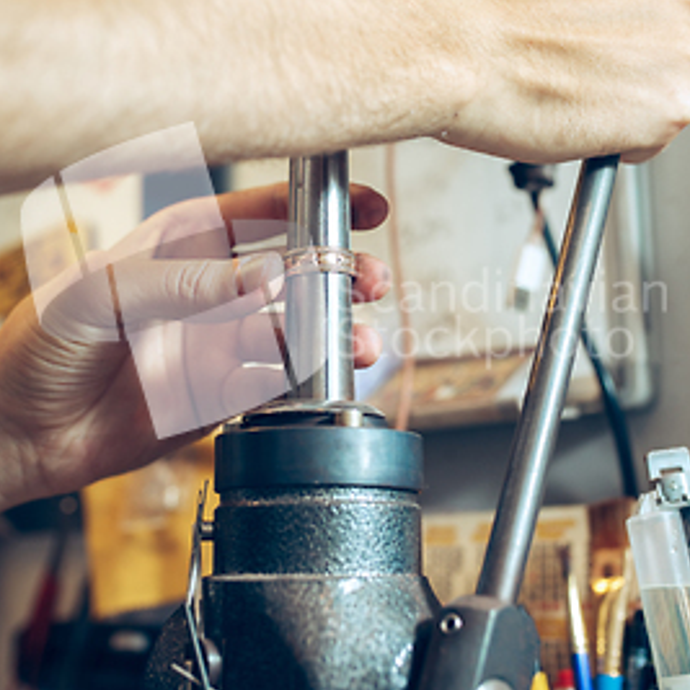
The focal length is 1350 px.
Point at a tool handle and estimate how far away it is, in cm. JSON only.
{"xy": [546, 383], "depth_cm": 45.7}
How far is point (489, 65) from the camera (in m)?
0.466
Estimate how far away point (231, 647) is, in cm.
42.4
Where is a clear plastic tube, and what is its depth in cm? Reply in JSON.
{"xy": [680, 652], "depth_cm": 48.7}
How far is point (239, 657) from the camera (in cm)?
42.1
